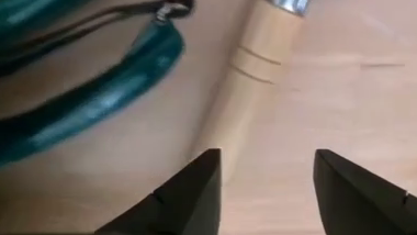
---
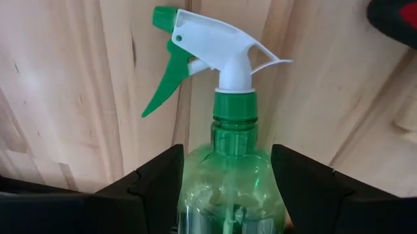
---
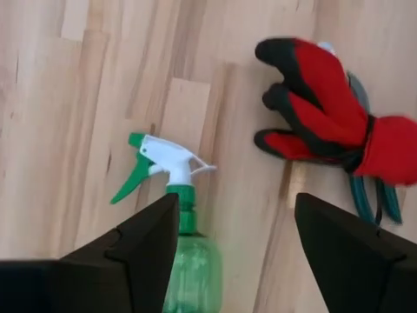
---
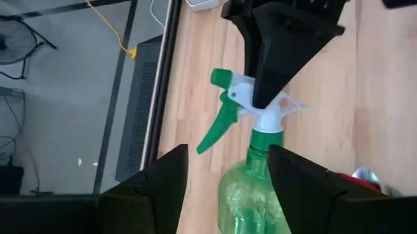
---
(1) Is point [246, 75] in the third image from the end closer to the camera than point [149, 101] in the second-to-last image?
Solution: yes
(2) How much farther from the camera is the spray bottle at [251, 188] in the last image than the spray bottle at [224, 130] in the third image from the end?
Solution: 2.0 inches
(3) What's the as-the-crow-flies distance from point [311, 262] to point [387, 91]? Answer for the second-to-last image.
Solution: around 10.8 inches
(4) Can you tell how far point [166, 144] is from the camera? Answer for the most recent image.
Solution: around 19.0 inches
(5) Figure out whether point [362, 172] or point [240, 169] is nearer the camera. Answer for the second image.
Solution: point [240, 169]
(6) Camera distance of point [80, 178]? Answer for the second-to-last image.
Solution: around 11.8 inches
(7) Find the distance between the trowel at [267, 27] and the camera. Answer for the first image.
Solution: around 4.5 inches
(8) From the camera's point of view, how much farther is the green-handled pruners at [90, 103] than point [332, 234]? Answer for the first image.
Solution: around 0.9 inches
